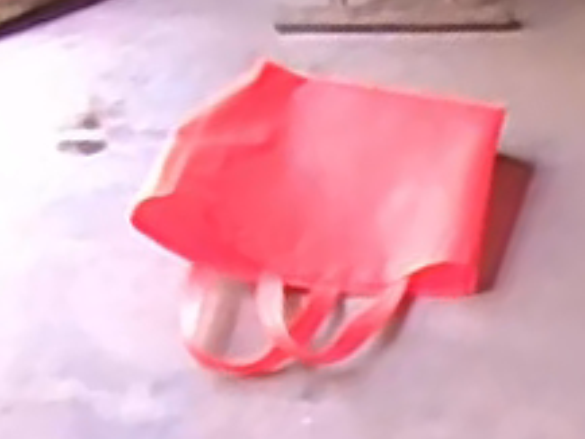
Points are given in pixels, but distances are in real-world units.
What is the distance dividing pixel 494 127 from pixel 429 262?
212 millimetres

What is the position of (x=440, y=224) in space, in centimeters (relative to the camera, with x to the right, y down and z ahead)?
(14.4, 0.5, 149.2)

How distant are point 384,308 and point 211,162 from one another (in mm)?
257

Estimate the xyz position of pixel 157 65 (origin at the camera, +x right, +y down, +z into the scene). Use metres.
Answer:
(-0.171, -0.195, 1.949)

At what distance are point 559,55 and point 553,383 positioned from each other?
0.653m

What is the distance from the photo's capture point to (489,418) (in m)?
1.270

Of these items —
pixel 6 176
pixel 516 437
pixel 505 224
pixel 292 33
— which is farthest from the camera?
pixel 292 33

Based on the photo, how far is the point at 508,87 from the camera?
1.782 metres

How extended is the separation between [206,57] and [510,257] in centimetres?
62.6

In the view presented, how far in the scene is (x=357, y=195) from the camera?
1.536 meters

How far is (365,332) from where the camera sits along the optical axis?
139.4 cm

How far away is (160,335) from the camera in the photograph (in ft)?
4.704

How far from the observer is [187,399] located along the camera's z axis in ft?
4.399

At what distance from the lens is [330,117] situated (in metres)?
1.642

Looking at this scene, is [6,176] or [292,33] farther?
[292,33]

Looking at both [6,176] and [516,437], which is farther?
[6,176]

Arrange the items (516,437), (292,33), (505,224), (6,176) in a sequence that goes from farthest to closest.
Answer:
1. (292,33)
2. (6,176)
3. (505,224)
4. (516,437)

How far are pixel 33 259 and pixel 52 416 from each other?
295 millimetres

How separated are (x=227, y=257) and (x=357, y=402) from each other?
9.15 inches

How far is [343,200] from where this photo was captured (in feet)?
5.029

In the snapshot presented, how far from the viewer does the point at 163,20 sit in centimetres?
208.2

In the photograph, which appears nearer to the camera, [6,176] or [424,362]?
[424,362]

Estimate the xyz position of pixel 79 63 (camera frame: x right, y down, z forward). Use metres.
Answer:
(-0.273, -0.201, 1.968)
